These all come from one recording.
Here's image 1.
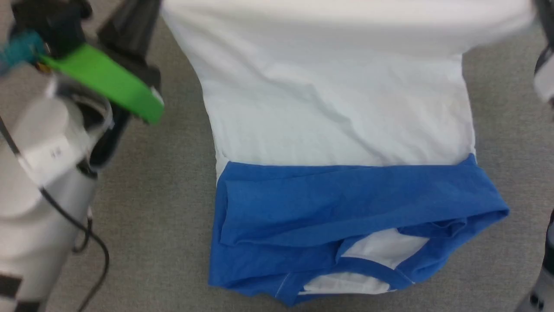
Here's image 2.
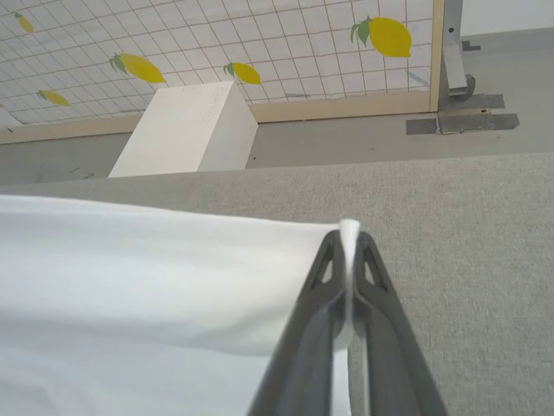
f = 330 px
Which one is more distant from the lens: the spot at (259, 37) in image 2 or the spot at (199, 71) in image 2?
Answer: That's the spot at (199, 71) in image 2.
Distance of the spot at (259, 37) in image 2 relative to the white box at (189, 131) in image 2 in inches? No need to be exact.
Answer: ~10 inches
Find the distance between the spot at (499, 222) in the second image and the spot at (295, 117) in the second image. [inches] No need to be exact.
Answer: Roughly 28 inches.
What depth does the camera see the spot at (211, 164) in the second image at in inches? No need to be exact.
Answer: 29 inches.
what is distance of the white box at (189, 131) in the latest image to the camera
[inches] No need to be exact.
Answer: Looks like 31 inches.
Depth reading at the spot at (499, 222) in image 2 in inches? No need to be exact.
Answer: 9 inches from the camera.
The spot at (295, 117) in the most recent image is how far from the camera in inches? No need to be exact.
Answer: Roughly 35 inches.
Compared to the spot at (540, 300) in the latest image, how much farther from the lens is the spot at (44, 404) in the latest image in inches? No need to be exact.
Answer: Just about 3 inches.
